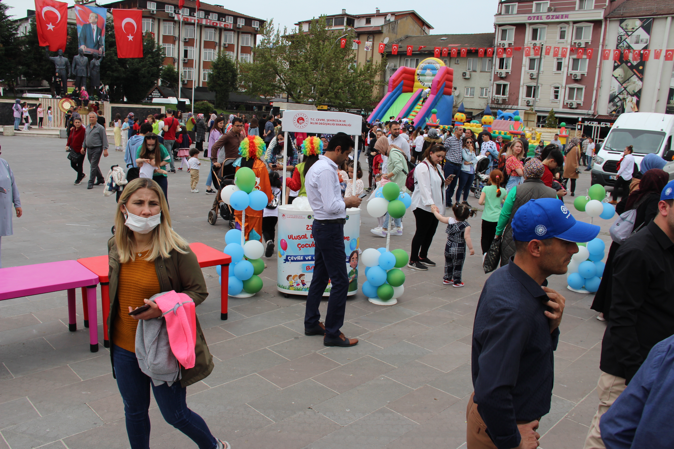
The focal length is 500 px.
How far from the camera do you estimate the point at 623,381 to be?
2.58 m

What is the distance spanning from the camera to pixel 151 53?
156 ft

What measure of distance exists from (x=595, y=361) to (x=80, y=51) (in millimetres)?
31094

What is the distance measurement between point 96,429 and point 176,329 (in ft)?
4.65

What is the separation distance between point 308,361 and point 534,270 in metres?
2.79

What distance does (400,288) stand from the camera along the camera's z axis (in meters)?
5.95

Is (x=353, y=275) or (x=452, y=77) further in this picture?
(x=452, y=77)

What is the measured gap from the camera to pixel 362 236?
8.95 metres

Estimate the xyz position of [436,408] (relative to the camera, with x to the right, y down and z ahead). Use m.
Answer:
(0.73, 1.35, 3.63)

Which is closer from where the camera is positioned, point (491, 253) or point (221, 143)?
point (491, 253)

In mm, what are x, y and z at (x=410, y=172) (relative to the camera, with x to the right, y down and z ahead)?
(1231, -880, 8344)

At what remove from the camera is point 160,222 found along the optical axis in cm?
254

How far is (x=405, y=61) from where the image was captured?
179ft

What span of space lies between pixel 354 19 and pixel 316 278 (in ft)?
202

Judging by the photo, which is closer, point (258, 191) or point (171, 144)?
point (258, 191)

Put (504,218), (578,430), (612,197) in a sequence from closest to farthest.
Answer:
(578,430) < (504,218) < (612,197)

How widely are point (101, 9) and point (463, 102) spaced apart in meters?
36.4

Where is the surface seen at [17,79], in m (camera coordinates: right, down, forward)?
(-27.78, -12.62, 43.12)

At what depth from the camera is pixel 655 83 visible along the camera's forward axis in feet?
136

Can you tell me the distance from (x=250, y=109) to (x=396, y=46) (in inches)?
1109

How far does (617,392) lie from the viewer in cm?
260

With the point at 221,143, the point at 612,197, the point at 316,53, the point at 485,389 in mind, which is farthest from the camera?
the point at 316,53

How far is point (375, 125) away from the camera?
22.7m
